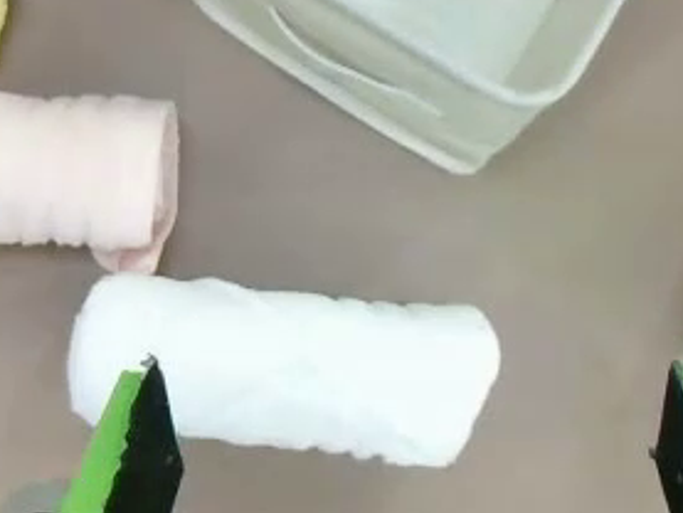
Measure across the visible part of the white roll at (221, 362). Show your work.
Real size ≈ 21.3 cm
Edges: (73, 347), (489, 391)
Apparent size = √((489 - 73)² + (391 - 347)²) = 418 px
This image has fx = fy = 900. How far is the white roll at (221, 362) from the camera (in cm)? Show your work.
Distance from the camera = focal length × real size / apparent size = 900 × 21.3 / 418 = 45.9 cm
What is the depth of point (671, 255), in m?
0.564
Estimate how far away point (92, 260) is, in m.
0.498
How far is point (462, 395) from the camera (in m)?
0.448
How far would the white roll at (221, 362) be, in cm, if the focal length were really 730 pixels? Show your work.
Distance from the camera = focal length × real size / apparent size = 730 × 21.3 / 418 = 37.2 cm
